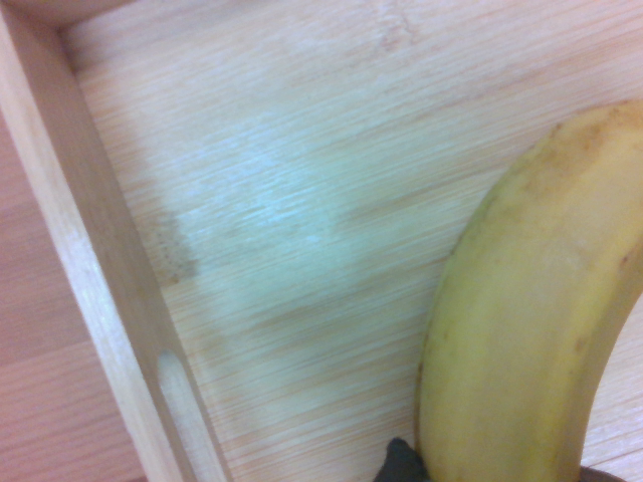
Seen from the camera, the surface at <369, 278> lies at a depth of 16.4 centimeters.
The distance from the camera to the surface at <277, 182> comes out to 16.4 centimeters.
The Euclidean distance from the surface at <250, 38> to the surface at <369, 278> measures 7.1 centimeters.
